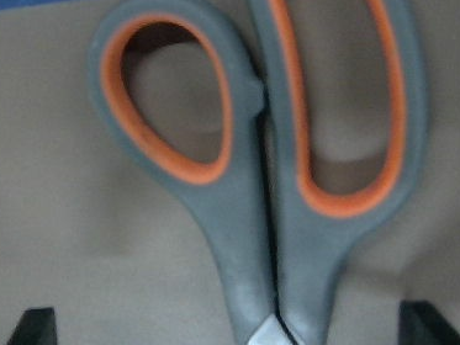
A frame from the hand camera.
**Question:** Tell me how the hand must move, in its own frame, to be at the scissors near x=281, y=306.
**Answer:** Should be 0.014 metres to the right, 0.009 metres up and 0.013 metres back.

